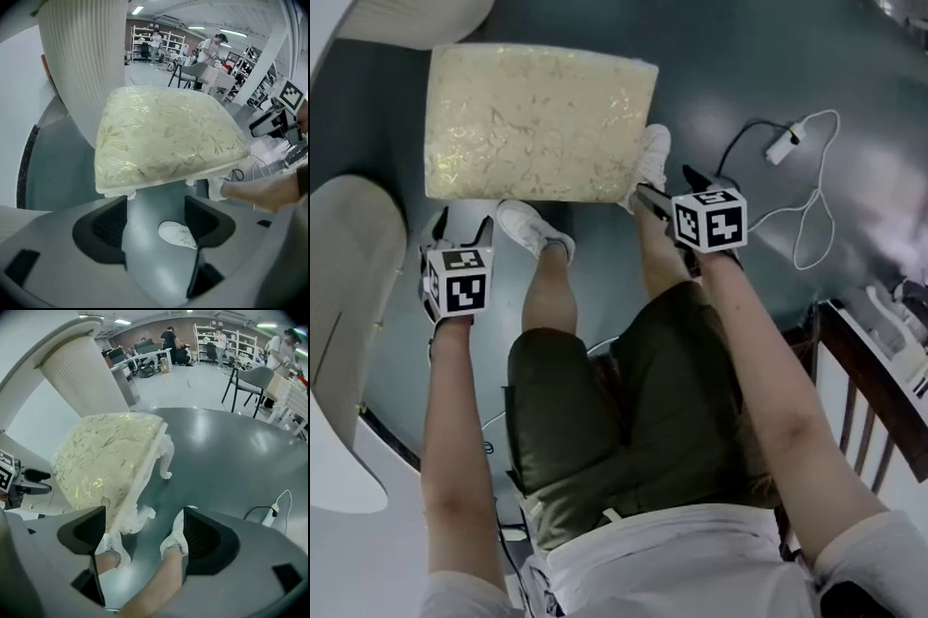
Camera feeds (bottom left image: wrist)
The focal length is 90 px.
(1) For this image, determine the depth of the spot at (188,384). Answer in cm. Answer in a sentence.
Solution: The spot at (188,384) is at a depth of 165.5 cm.
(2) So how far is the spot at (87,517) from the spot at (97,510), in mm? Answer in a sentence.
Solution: In the real scene, the spot at (87,517) and the spot at (97,510) are separated by 16 mm, point to point.
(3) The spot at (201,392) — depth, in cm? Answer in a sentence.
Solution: The spot at (201,392) lies at roughly 143.9 cm from the camera.
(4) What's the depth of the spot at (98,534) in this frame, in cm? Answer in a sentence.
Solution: The depth of the spot at (98,534) is 5.7 cm.
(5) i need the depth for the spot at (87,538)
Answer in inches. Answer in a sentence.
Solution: The depth of the spot at (87,538) is 1.7 in.
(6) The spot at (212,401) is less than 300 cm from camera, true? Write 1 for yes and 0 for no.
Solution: 1
